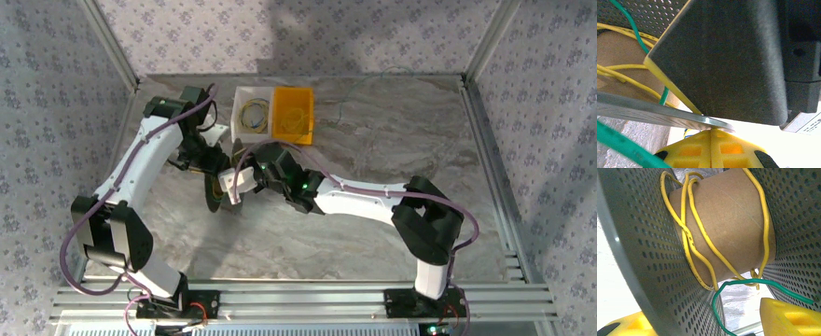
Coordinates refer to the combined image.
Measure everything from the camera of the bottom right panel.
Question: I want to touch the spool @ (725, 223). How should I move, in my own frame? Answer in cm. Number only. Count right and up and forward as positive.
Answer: (+0.3, +4.1, +4.3)

